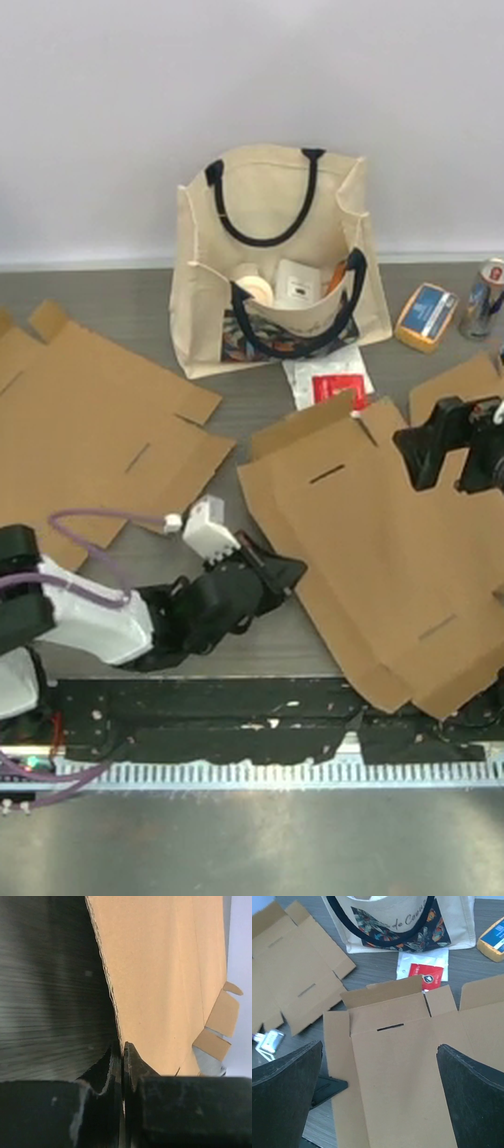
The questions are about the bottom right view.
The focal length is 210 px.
The depth of the surface at [299, 922] is 27 inches.
From where the picture was taken, the blank at pixel [423, 1069] is about 17 inches away.
The distance of the blank at pixel [423, 1069] from the surface at [390, 1105] is about 4 inches.
The z-distance from the camera to the surface at [485, 1027] is 16 inches.
The image puts the surface at [439, 1037] at a depth of 17 inches.
The estimated depth of the surface at [380, 1004] from the camera is 20 inches.
